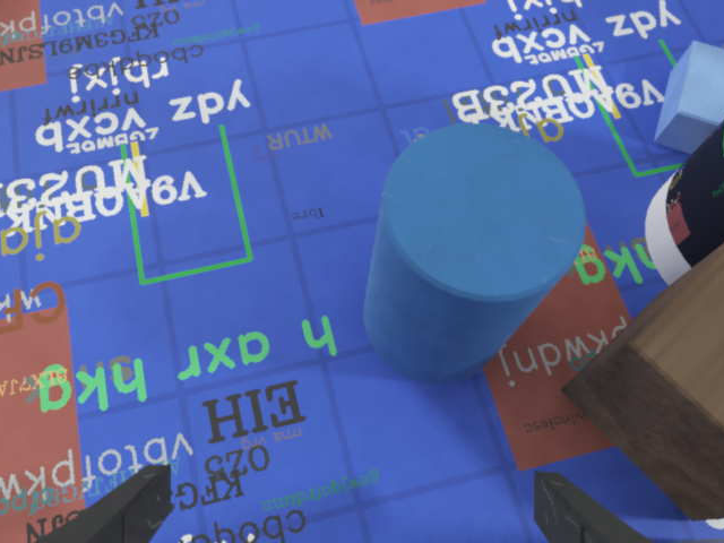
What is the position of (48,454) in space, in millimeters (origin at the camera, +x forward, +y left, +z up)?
(190, 95, -55)

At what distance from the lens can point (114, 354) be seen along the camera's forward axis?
8.03 inches

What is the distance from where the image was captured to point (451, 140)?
15.4 centimetres

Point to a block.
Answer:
(704, 94)

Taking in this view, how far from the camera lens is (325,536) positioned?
18.6cm

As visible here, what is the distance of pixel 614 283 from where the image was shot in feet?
0.735

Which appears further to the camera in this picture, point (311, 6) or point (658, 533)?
point (311, 6)

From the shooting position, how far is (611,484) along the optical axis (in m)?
0.197

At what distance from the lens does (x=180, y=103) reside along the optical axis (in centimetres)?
24.5

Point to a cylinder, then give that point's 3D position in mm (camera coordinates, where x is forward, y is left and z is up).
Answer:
(467, 248), at (143, -23, 5)

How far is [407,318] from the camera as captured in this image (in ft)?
0.539

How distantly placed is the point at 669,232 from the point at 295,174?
128 mm

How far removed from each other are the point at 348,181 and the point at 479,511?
11.8cm

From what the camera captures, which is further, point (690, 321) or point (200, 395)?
point (200, 395)

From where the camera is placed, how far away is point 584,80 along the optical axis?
0.849ft

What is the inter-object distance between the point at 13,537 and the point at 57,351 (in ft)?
0.183

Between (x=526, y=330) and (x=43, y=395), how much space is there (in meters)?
0.156

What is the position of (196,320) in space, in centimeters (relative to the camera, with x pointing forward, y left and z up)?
(21.0, 5.5, -1.6)
